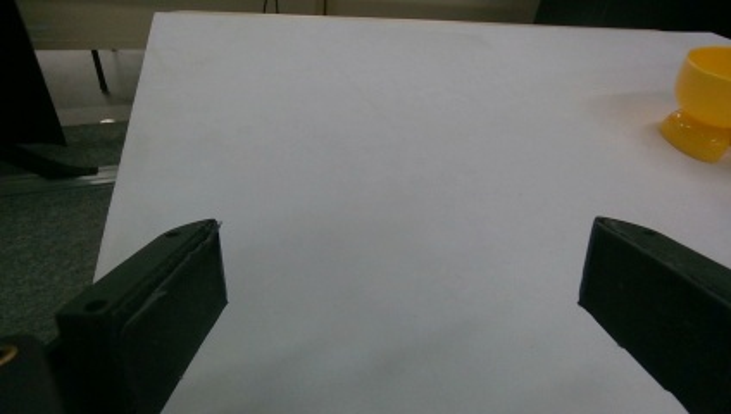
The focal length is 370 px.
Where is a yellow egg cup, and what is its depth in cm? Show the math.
Pixel: (697, 126)
Opposite edges: (695, 49), (695, 157)
Apparent span = 157 - 49 = 108 px
Physical span ≈ 8.0 cm
Depth = focal length · physical span / apparent span = 370 · 8.0 / 108 = 27.4 cm
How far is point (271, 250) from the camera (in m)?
0.158
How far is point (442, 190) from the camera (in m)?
0.203
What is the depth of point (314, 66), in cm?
29.7
